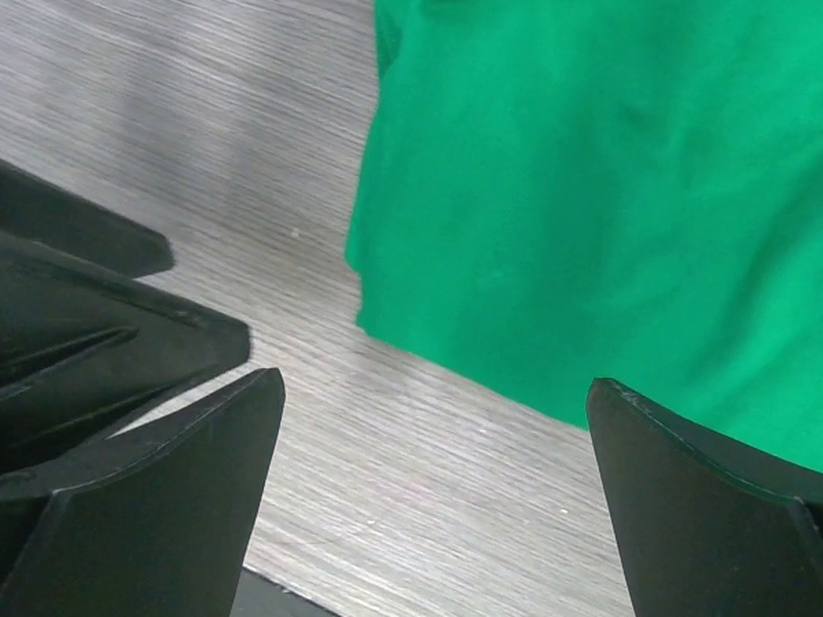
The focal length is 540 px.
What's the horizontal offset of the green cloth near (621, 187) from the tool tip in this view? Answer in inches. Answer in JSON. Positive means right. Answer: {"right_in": 2.6}
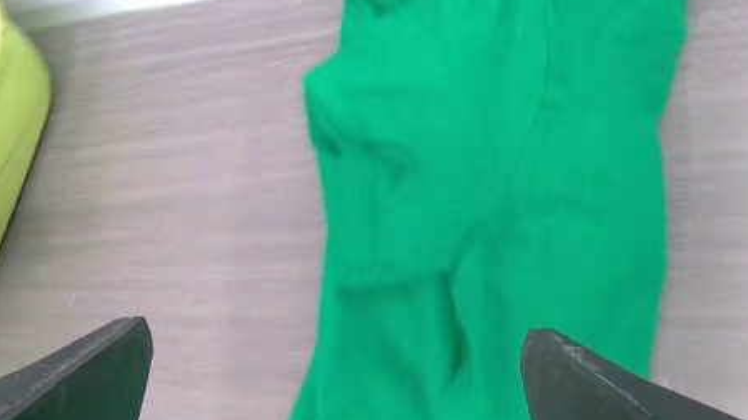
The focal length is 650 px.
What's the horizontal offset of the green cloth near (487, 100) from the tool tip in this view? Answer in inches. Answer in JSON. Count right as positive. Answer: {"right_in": 3.3}
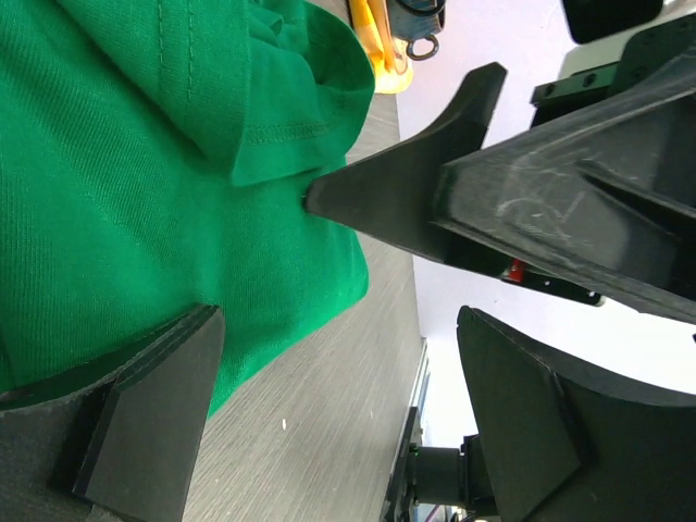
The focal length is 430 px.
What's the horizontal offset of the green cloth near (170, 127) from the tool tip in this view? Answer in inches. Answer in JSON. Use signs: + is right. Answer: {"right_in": -1.9}
